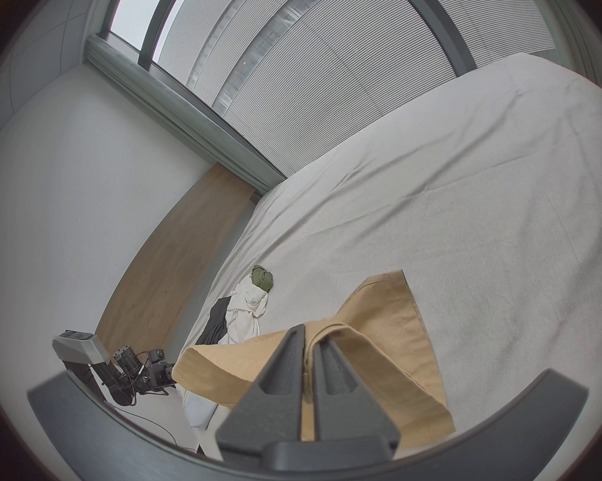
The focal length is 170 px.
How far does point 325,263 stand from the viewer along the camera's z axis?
1.342 ft

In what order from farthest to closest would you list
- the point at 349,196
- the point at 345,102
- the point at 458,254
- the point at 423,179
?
1. the point at 345,102
2. the point at 349,196
3. the point at 423,179
4. the point at 458,254

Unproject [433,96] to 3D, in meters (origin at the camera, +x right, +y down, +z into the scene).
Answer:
(0.537, -0.585, 0.462)

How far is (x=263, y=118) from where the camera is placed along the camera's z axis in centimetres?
100.9

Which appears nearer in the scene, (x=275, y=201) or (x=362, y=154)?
(x=362, y=154)

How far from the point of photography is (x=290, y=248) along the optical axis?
1.869 feet

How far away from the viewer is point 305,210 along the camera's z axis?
26.00 inches

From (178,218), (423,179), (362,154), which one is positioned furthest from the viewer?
(178,218)

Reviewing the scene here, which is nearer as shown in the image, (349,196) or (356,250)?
(356,250)

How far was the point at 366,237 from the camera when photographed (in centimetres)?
35.7

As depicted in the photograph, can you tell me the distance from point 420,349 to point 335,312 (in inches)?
6.44

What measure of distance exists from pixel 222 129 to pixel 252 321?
1.213 metres

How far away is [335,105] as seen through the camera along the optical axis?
32.65 inches

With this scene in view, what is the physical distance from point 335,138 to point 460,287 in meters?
1.071

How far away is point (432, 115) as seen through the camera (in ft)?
1.334

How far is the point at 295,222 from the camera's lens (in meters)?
0.632

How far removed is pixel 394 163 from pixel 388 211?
180 millimetres

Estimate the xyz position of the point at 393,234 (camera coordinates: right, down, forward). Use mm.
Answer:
(176, -10, 308)

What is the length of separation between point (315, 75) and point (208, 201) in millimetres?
1041

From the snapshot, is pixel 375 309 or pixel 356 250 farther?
pixel 356 250

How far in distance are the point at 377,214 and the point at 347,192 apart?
0.554 feet

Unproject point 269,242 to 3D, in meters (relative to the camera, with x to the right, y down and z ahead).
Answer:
(-0.134, 0.007, 0.733)

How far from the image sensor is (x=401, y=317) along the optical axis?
8.17 inches
